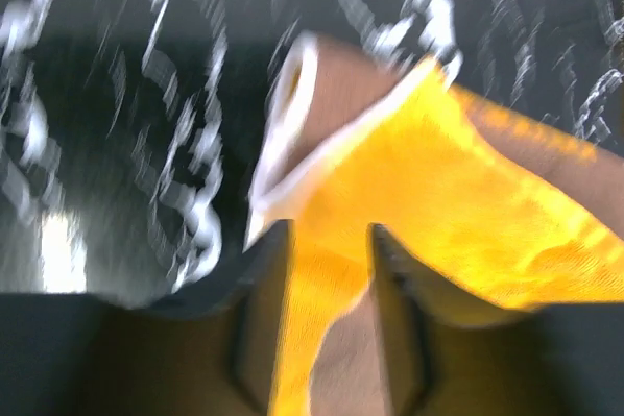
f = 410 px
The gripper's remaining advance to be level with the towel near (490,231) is 3.3 cm.
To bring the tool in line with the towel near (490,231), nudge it right.
